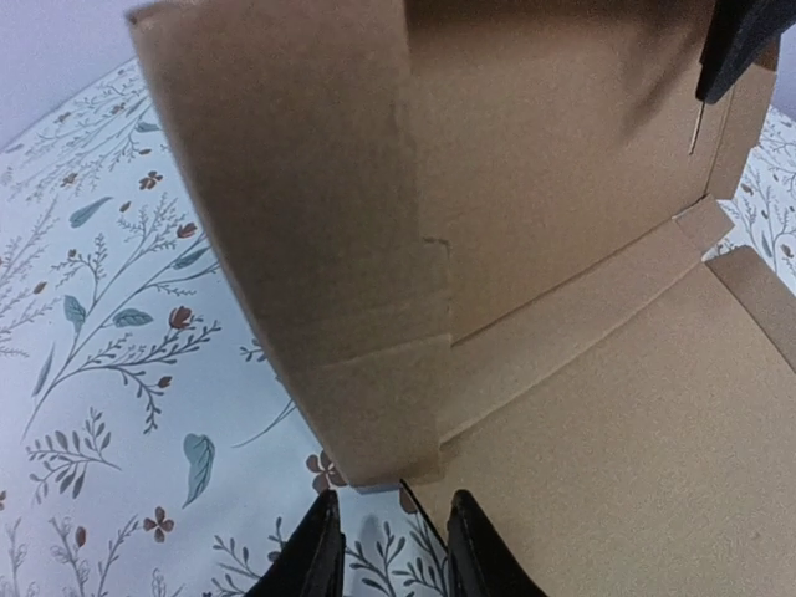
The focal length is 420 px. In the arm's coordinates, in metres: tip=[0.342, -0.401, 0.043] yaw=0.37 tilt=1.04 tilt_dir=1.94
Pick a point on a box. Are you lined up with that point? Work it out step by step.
Box: at (460, 214)
Going straight down, the gripper lands at: (395, 522)
Offset right in the picture ≈ 0.018 m
Offset up in the picture ≈ 0.076 m
Picture right, in the arm's axes = (cos(yaw), sin(yaw)) = (cos(0.37), sin(0.37)) = (0.932, 0.362)
Picture up, in the arm's axes = (-sin(yaw), cos(yaw)) = (-0.362, 0.932)
Move = offset right * picture right + offset up * picture up = 0.018 * (0.932, 0.362) + 0.076 * (-0.362, 0.932) = (-0.011, 0.077) m
Goal = tip + move = (0.342, -0.401) + (-0.011, 0.077) = (0.331, -0.324) m
Length of the move = sqrt((-0.011)^2 + 0.077^2) = 0.078 m
Lined up (within 0.02 m)? 0.078 >= 0.02, so no
